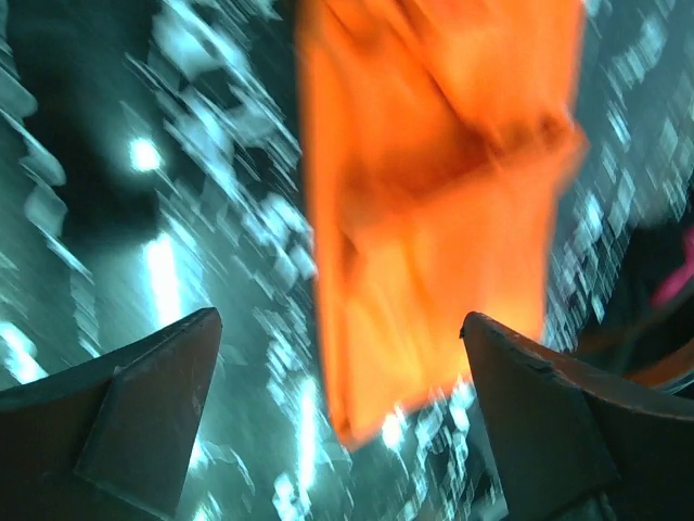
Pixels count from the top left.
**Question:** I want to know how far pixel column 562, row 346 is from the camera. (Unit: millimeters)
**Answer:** About 446 mm

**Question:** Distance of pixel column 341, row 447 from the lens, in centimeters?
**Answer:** About 30 cm

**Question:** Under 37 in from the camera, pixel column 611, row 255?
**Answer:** Yes

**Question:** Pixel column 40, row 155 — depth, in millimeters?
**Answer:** About 144 mm

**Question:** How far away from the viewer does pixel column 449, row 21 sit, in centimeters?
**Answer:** About 20 cm

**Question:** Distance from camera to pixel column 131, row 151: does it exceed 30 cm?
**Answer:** No

